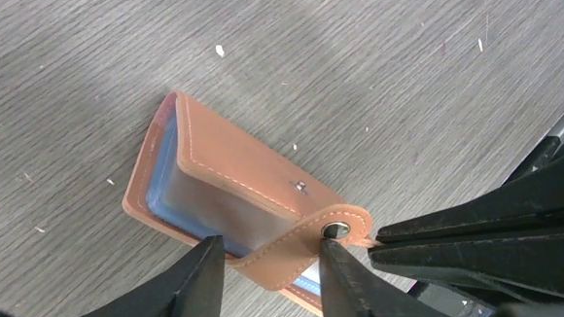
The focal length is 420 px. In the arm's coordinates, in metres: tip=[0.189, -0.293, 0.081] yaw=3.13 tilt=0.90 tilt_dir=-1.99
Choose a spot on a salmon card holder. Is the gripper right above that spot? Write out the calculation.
Salmon card holder: at (215, 185)
Spot straight below the gripper: (268, 248)
Gap right in the image: about -0.021 m
Gap up in the image: about 0.023 m
Image right, in the arm's axes = (cos(yaw), sin(yaw)) = (cos(3.13), sin(3.13)) = (-1.000, 0.012)
Image up, in the arm's axes = (-sin(yaw), cos(yaw)) = (-0.012, -1.000)
Move = gap right * image right + gap up * image up = -0.021 * (-1.000, 0.012) + 0.023 * (-0.012, -1.000) = (0.021, -0.023) m
Target = tip + move = (0.189, -0.293) + (0.021, -0.023) = (0.210, -0.316) m
Distance to move = sqrt(0.021^2 + (-0.023)^2) = 0.031 m
Lined up (within 0.02 m)? 0.031 >= 0.02, so no
